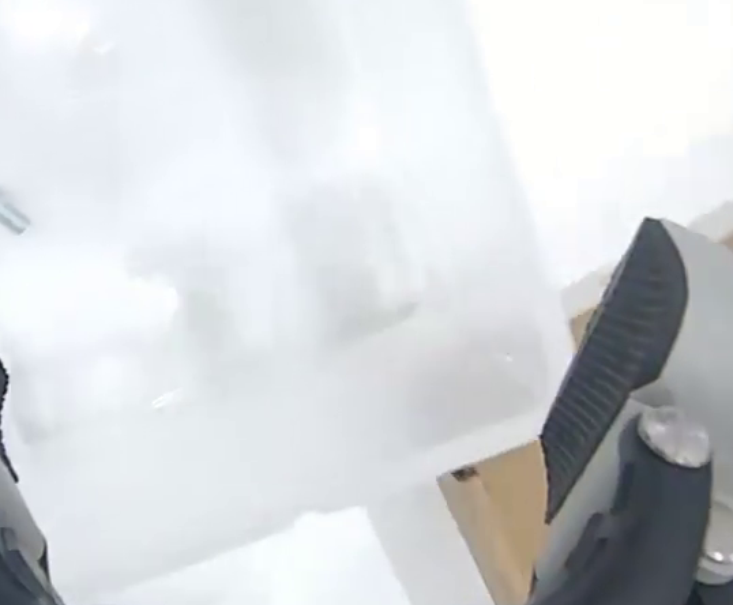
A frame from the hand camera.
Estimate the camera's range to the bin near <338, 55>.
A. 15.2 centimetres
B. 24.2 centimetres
B.
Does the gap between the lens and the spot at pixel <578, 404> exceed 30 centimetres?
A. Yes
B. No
B.
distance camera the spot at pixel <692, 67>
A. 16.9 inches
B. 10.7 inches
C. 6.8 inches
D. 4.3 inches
B.
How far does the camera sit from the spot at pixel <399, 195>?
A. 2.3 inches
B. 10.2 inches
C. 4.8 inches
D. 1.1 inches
B.
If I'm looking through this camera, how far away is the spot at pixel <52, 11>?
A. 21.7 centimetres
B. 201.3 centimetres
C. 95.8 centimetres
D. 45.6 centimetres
A.
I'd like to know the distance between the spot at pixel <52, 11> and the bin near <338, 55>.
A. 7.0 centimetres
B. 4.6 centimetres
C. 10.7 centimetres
C.
